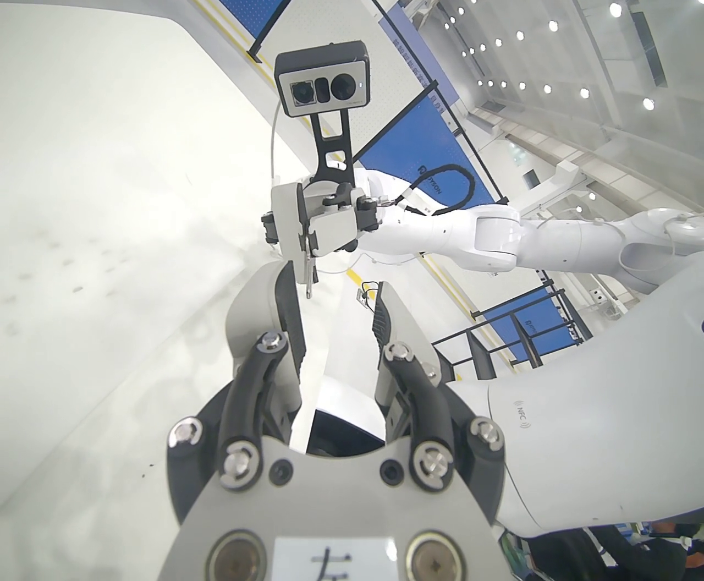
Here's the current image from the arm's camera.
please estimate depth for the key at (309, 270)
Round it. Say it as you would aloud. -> fifteen centimetres
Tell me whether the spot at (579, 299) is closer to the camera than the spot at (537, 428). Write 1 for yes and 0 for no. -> 0
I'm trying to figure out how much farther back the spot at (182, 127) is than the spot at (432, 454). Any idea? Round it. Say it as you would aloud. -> thirty-one centimetres
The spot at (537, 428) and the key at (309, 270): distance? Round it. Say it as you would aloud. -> thirty-eight centimetres
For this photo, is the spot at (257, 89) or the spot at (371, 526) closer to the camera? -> the spot at (371, 526)
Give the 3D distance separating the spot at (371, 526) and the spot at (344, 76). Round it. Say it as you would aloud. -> twenty-three centimetres
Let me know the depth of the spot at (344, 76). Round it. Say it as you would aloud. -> seventeen centimetres
